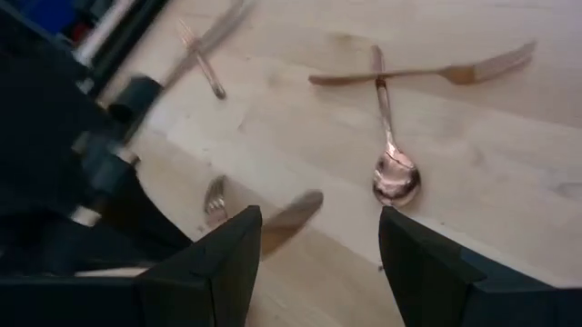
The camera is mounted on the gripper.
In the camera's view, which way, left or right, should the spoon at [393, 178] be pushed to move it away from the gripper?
Right.

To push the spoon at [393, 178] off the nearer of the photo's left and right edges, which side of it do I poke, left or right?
Left.

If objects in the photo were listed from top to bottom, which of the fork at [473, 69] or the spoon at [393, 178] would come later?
The spoon.

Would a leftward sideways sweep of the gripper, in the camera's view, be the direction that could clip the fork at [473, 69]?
No.

